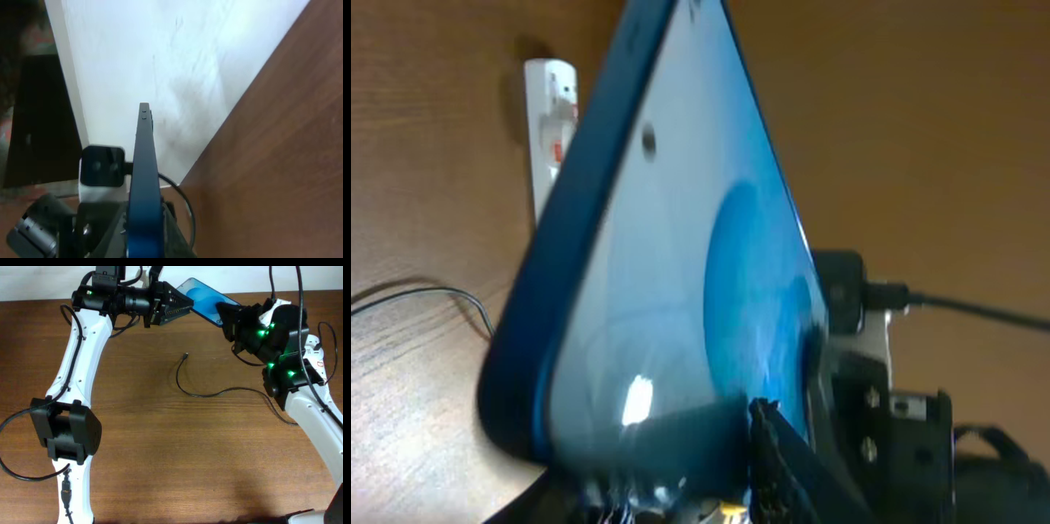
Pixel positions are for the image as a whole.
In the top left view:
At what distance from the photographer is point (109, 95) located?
0.458 metres

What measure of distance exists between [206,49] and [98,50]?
0.185m

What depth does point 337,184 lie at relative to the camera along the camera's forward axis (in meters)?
0.349

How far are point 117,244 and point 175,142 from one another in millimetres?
637

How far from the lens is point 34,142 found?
1112mm

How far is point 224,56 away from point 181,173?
0.588 m

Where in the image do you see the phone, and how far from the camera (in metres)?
[145, 182], 0.093 metres

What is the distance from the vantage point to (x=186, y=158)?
0.810 m

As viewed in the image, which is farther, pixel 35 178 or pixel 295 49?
pixel 35 178

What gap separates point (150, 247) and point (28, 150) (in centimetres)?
126.1

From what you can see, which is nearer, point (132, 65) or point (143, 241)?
point (143, 241)

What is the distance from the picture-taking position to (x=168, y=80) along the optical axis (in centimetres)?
45.7

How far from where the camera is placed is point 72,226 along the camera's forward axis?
19.9 centimetres

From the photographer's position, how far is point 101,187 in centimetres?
23.1

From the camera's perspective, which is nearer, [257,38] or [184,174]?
[257,38]

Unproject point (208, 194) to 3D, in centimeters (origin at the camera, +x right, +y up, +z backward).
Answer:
(11.7, -20.9, -76.5)

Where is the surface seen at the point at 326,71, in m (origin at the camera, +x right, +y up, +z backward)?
(0.222, 0.083, -0.354)

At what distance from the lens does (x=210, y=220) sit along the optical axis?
760 millimetres
